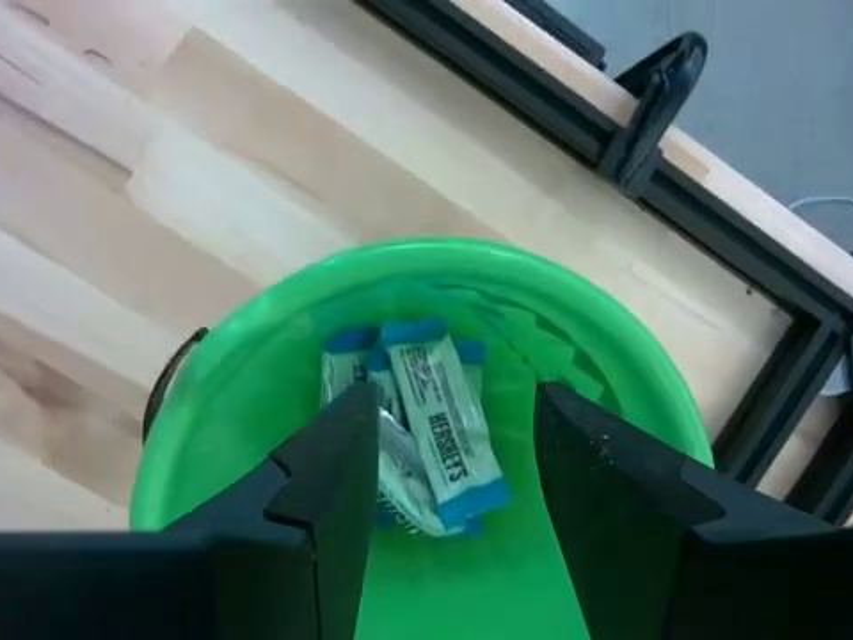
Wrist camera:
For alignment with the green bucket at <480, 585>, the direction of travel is right.
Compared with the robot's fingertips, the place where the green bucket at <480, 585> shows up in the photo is lower.
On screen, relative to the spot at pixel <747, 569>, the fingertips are higher.
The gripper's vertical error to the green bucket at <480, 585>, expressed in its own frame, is 13.3 centimeters down.
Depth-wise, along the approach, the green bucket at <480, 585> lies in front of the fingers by 8.9 centimeters.
